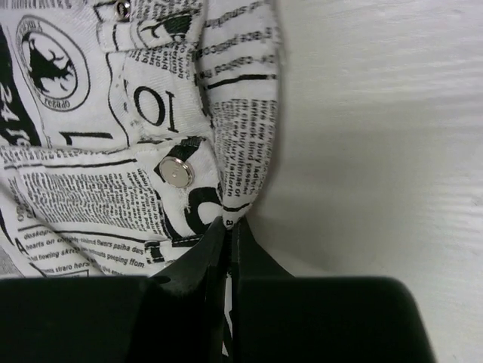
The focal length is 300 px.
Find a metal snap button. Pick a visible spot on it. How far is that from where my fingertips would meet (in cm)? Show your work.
Where the fingertips would meet: at (232, 222), depth ≈ 14.9 cm
Metal snap button: at (176, 172), depth ≈ 14.8 cm
Ahead = object depth − fingertip depth = 14.8 − 14.9 = -0.1 cm
Right of the fingertips ≈ -2.8 cm
Down from the fingertips ≈ -2.5 cm
Straight-line distance = √(ahead² + right² + down²) = √((-0.1)² + (-2.8)² + (-2.5)²) = 3.8 cm
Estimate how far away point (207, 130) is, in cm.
13.5
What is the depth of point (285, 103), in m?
0.119
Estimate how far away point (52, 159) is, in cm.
18.0
